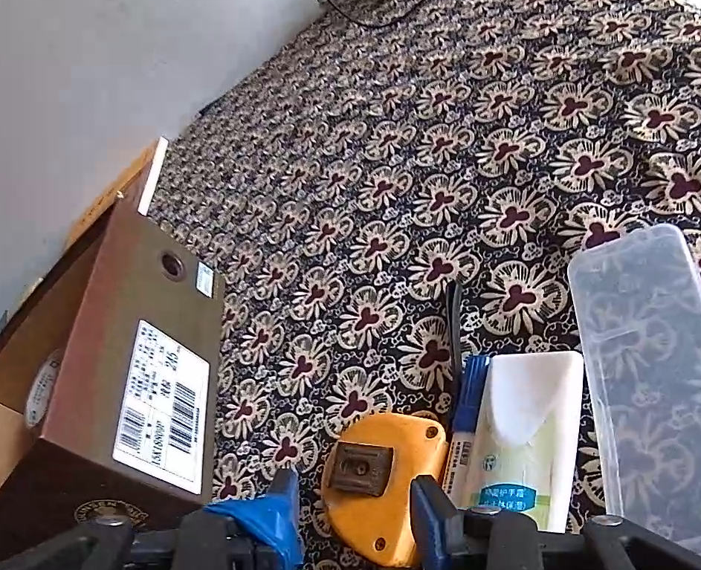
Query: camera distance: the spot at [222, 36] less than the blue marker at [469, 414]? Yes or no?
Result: no
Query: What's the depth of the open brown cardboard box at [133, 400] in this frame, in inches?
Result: That's 11.6 in.
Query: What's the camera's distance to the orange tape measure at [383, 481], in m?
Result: It's 0.216 m away.
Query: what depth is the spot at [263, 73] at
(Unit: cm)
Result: That's 67.8 cm.
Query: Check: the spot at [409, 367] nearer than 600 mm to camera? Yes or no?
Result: yes
